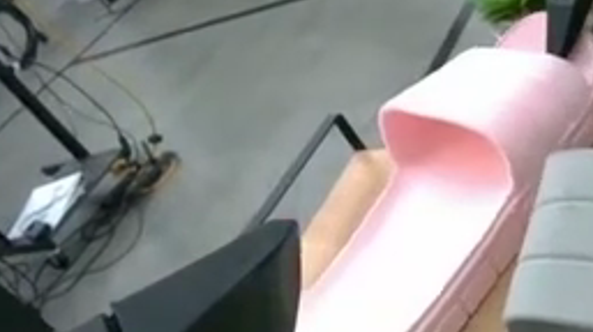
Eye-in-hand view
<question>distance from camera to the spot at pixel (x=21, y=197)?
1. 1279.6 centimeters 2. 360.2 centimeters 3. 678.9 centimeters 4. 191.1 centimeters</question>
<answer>2. 360.2 centimeters</answer>
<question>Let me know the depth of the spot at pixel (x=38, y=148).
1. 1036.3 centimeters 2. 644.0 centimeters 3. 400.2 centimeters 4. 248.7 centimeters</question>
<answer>3. 400.2 centimeters</answer>
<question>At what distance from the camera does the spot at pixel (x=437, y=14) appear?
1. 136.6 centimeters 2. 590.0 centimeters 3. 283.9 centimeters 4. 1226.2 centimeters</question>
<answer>3. 283.9 centimeters</answer>
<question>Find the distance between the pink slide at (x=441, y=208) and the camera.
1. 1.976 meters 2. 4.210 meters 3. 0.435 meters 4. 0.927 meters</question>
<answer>3. 0.435 meters</answer>
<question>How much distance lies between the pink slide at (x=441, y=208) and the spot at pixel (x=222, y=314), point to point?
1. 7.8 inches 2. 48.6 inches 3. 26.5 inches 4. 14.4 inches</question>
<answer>4. 14.4 inches</answer>
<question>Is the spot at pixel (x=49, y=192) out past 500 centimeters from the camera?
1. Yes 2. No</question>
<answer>2. No</answer>
